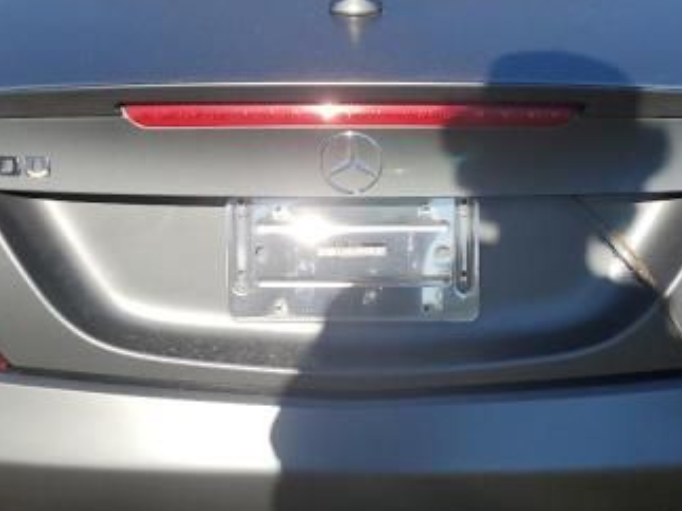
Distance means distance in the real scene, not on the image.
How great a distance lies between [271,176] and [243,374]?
0.27m

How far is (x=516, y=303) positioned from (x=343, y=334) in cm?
24

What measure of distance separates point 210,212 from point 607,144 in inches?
20.8

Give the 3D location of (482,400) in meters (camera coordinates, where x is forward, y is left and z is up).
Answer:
(1.46, -0.19, -0.19)

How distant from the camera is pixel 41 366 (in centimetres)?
149

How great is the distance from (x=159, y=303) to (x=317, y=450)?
29cm

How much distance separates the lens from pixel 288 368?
4.83 feet

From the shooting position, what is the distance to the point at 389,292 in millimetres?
1471

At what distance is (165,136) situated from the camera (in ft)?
4.69

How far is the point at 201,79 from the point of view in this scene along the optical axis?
1.44m

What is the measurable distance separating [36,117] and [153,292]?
277 mm

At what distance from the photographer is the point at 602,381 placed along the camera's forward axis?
147 centimetres

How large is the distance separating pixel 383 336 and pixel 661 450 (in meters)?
0.40

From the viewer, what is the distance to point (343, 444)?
1446 millimetres

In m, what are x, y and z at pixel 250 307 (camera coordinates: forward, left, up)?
(1.48, 0.12, -0.07)

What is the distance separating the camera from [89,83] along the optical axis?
146cm

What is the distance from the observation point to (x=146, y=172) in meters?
1.42

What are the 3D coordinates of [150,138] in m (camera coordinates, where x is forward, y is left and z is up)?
(1.43, 0.25, 0.15)
